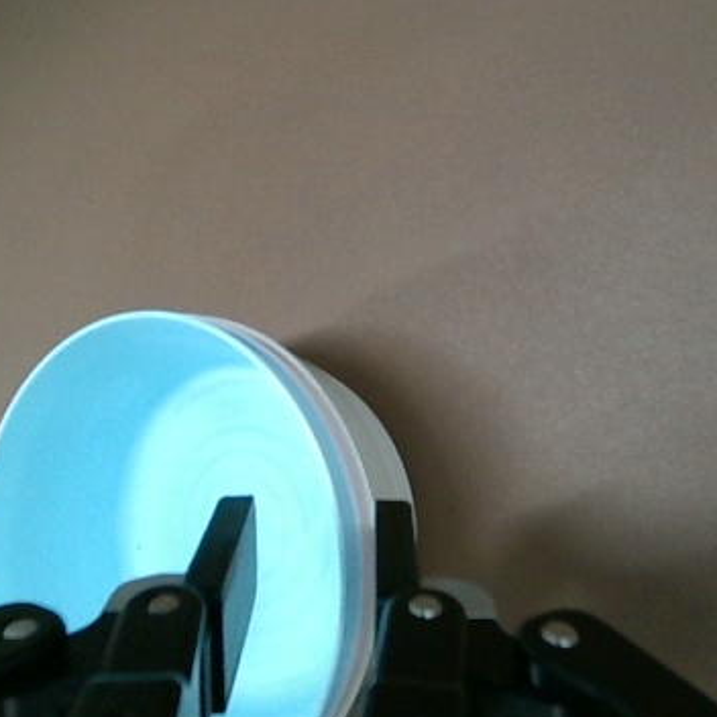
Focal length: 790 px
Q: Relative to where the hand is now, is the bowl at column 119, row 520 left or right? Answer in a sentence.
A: Pretty sure it's left.
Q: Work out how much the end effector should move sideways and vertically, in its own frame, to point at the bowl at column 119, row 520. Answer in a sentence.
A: Go 6.5 centimeters to the left and 2.9 centimeters down.
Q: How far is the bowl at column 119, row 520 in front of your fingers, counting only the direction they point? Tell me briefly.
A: 7.4 centimeters from the fingertips.
